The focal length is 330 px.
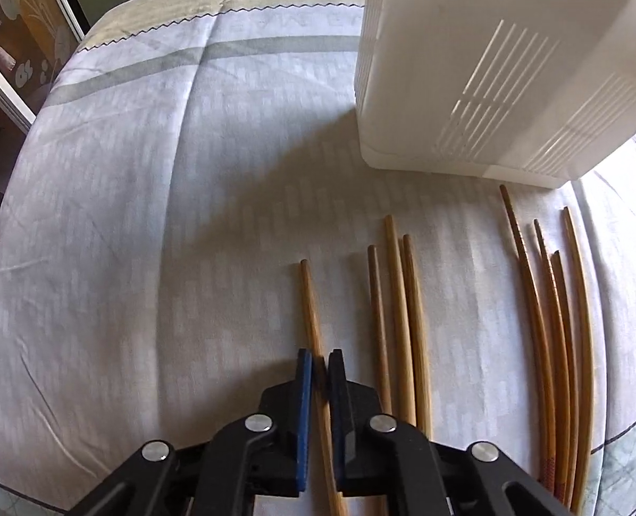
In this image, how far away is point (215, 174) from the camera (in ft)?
0.498

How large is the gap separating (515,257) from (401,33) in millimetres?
119

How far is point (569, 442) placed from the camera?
11.1cm

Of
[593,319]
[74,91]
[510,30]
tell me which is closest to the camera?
[510,30]

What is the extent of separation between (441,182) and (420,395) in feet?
0.336

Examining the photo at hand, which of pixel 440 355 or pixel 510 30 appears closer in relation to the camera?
pixel 510 30

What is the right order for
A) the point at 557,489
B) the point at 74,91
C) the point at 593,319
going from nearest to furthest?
the point at 557,489 → the point at 593,319 → the point at 74,91

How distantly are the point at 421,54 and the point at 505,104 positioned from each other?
0.136 ft

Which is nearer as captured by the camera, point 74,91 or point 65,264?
point 65,264

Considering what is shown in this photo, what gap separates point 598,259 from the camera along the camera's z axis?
147 millimetres

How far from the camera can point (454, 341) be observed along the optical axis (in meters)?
0.130

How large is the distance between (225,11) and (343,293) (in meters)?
0.244

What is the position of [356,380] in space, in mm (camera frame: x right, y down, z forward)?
(16, 49, 124)

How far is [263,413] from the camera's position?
0.263 feet

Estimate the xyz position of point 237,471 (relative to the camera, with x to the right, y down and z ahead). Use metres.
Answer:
(-0.017, 0.045, 0.058)

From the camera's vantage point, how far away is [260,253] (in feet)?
0.459

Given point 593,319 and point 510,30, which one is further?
point 593,319

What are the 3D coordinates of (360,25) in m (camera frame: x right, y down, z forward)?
(0.031, -0.175, 0.199)

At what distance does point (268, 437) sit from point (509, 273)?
13.3 cm

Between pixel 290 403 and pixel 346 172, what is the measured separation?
0.357 ft

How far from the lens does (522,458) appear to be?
0.369 ft

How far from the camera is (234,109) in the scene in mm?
166

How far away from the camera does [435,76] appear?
93mm
